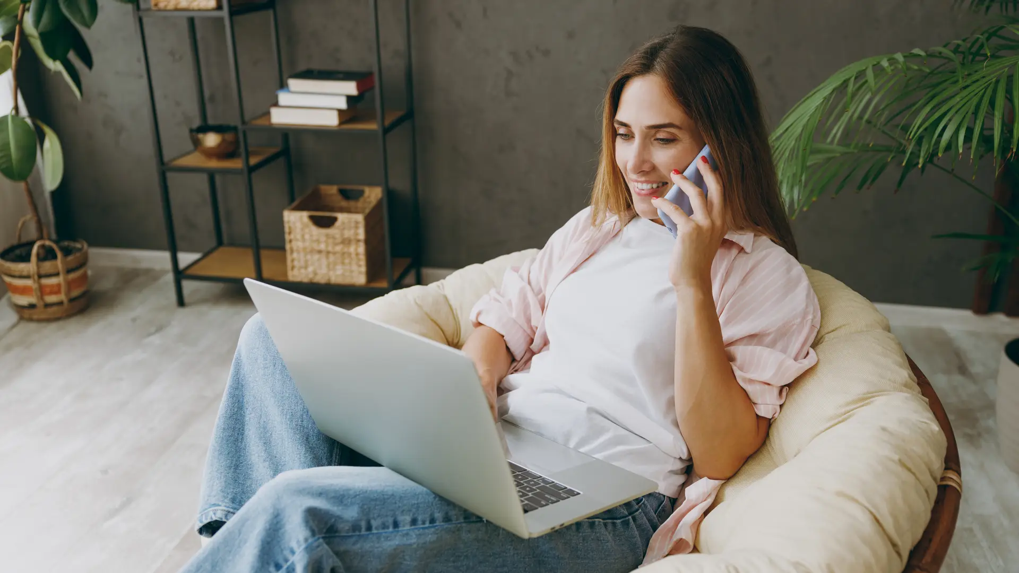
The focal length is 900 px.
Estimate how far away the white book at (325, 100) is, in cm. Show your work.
Endpoints: (277, 95), (361, 100)
True size ≈ 25.6 cm
Size in pixels = √((361 - 277)² + (100 - 95)²) = 84 px
Depth = focal length × true size / size in pixels = 900 × 25.6 / 84 = 274.3 cm
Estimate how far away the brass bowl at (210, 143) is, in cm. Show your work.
Endpoints: (191, 141), (238, 141)
True size ≈ 15.2 cm
Size in pixels = 238 - 191 = 47 px
Depth = focal length × true size / size in pixels = 900 × 15.2 / 47 = 291.1 cm
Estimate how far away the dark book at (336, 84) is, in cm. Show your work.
Endpoints: (287, 80), (374, 84)
True size ≈ 26.5 cm
Size in pixels = √((374 - 287)² + (84 - 80)²) = 87 px
Depth = focal length × true size / size in pixels = 900 × 26.5 / 87 = 274.1 cm
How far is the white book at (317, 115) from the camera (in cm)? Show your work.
Endpoints: (270, 111), (354, 115)
True size ≈ 25.9 cm
Size in pixels = √((354 - 270)² + (115 - 111)²) = 84 px
Depth = focal length × true size / size in pixels = 900 × 25.9 / 84 = 277.5 cm
